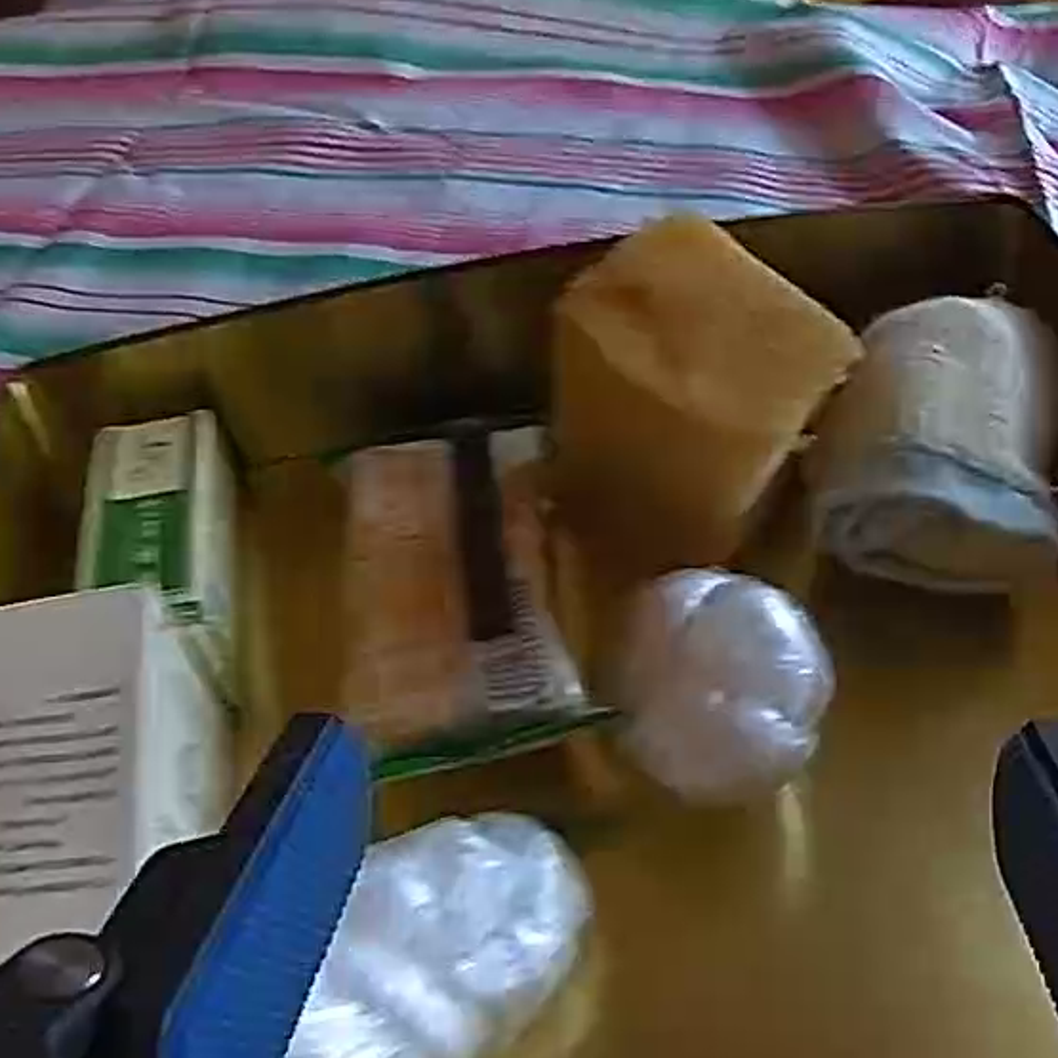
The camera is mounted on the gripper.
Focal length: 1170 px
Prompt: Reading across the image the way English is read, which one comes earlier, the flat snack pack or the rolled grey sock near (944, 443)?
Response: The flat snack pack.

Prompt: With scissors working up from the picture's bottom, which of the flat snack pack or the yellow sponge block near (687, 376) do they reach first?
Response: The flat snack pack.

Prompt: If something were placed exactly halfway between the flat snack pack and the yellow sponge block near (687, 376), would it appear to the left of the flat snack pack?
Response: No.

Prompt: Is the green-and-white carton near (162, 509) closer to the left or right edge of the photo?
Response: Left.

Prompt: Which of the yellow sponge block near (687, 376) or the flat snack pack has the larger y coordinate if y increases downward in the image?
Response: The flat snack pack.

